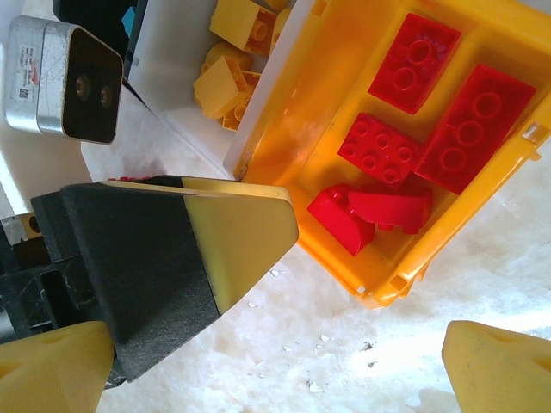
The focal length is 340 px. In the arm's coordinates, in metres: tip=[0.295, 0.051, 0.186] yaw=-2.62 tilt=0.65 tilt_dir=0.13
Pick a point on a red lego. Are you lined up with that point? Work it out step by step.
Red lego: pixel (406, 77)
Spot straight below the gripper: (411, 225)
Offset right in the image: about -0.011 m
Offset up in the image: about 0.088 m
Image right, in the arm's axes = (cos(yaw), sin(yaw)) = (cos(-2.62), sin(-2.62)) = (-0.867, -0.498)
Image up, in the arm's axes = (-sin(yaw), cos(yaw)) = (0.498, -0.867)
Move = offset right * image right + offset up * image up = -0.011 * (-0.867, -0.498) + 0.088 * (0.498, -0.867) = (0.053, -0.071) m
Goal = tip + move = (0.295, 0.051) + (0.053, -0.071) = (0.348, -0.020) m
Distance to move = sqrt(0.053^2 + (-0.071)^2) = 0.089 m
Lined up (within 0.02 m)? 0.089 >= 0.02, so no
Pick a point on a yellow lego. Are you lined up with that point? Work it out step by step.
Yellow lego: pixel (220, 88)
Spot straight below the gripper: (411, 225)
Offset right in the image: about -0.143 m
Offset up in the image: about 0.090 m
Image right, in the arm's axes = (cos(yaw), sin(yaw)) = (cos(-2.62), sin(-2.62)) = (-0.867, -0.498)
Image up, in the arm's axes = (-sin(yaw), cos(yaw)) = (0.498, -0.867)
Move = offset right * image right + offset up * image up = -0.143 * (-0.867, -0.498) + 0.090 * (0.498, -0.867) = (0.169, -0.007) m
Goal = tip + move = (0.295, 0.051) + (0.169, -0.007) = (0.464, 0.044) m
Distance to move = sqrt(0.169^2 + (-0.007)^2) = 0.169 m
Lined up (within 0.02 m)? 0.169 >= 0.02, so no
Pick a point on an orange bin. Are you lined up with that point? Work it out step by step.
Orange bin: pixel (320, 95)
Spot straight below the gripper: (411, 225)
Offset right in the image: about -0.059 m
Offset up in the image: about 0.080 m
Image right, in the arm's axes = (cos(yaw), sin(yaw)) = (cos(-2.62), sin(-2.62)) = (-0.867, -0.498)
Image up, in the arm's axes = (-sin(yaw), cos(yaw)) = (0.498, -0.867)
Move = offset right * image right + offset up * image up = -0.059 * (-0.867, -0.498) + 0.080 * (0.498, -0.867) = (0.091, -0.040) m
Goal = tip + move = (0.295, 0.051) + (0.091, -0.040) = (0.386, 0.011) m
Distance to move = sqrt(0.091^2 + (-0.040)^2) = 0.099 m
Lined up (within 0.02 m)? 0.099 >= 0.02, so no
